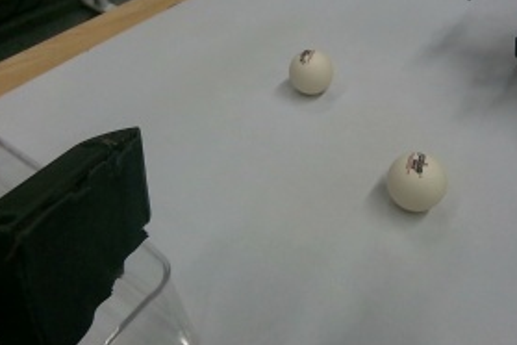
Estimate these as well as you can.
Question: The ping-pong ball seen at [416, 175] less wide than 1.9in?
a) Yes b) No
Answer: a

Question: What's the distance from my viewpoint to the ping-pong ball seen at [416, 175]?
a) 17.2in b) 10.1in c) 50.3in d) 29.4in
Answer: b

